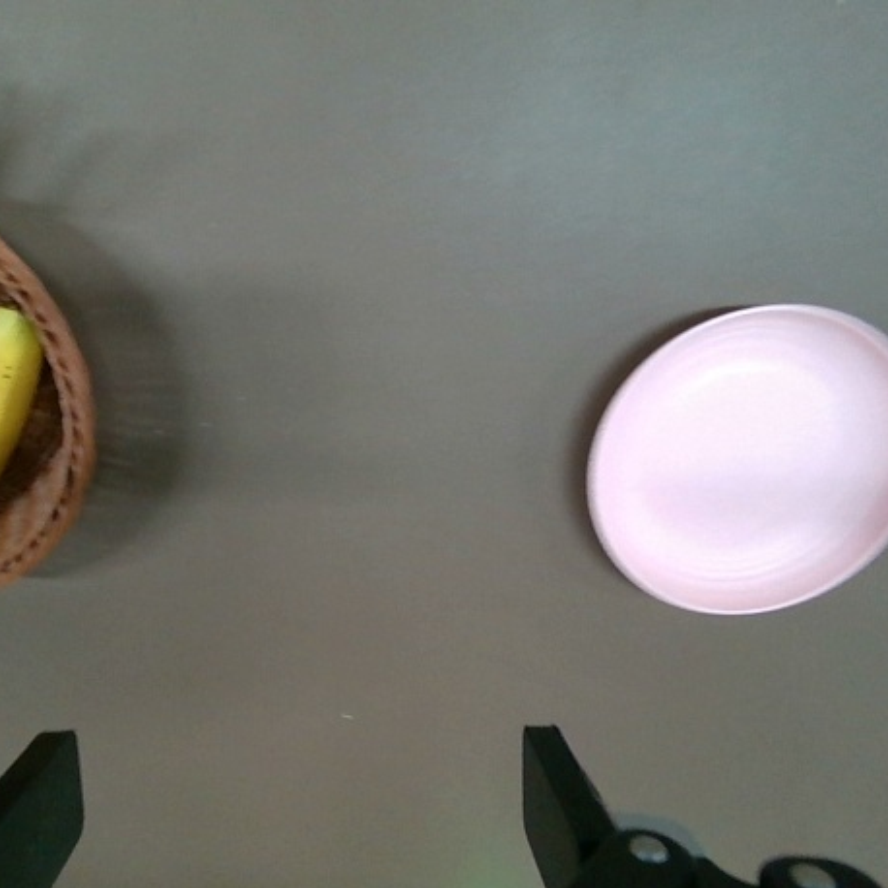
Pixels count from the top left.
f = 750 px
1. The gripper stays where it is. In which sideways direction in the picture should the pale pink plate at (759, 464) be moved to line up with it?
Left
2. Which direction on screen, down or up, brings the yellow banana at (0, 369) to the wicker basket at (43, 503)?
Down
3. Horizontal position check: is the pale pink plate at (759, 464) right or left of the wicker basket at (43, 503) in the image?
Right
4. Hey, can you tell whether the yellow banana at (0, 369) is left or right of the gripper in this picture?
Left
